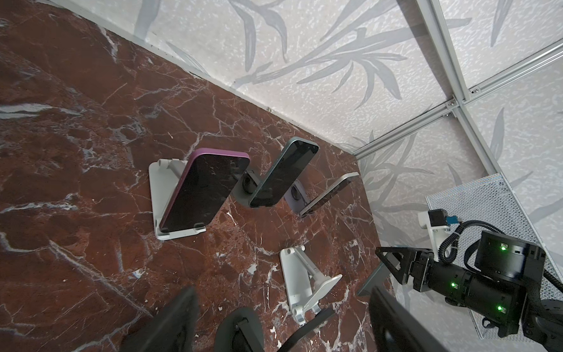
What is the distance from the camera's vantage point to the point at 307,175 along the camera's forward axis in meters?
0.601

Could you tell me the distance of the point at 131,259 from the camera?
26.9cm

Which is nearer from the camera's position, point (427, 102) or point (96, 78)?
point (96, 78)

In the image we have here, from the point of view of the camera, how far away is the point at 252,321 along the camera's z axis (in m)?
0.343

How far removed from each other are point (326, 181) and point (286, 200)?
20.4 cm

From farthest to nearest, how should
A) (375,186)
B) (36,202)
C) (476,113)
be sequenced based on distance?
(375,186)
(476,113)
(36,202)

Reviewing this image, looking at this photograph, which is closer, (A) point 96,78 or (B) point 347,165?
(A) point 96,78

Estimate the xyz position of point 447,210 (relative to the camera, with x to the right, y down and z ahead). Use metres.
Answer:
(0.491, 0.096, 0.624)

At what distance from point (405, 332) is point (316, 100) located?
626 millimetres

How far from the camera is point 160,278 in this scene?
283mm

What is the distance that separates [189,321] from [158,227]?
0.240 m

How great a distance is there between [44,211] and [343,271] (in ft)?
1.848

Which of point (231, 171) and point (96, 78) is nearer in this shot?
point (231, 171)

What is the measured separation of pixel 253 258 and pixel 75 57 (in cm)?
39.4

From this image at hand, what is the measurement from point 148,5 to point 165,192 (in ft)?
1.017

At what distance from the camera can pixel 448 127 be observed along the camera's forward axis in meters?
0.716

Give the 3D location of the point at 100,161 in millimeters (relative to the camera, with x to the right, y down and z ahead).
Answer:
(-238, -18, 285)

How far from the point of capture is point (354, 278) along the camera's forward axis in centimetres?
57.5

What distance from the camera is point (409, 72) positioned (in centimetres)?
58.9

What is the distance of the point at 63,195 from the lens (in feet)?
0.817

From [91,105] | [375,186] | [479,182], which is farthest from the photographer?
[375,186]

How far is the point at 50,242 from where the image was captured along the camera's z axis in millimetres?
229

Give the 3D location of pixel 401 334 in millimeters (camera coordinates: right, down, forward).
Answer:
(39, 48, 68)
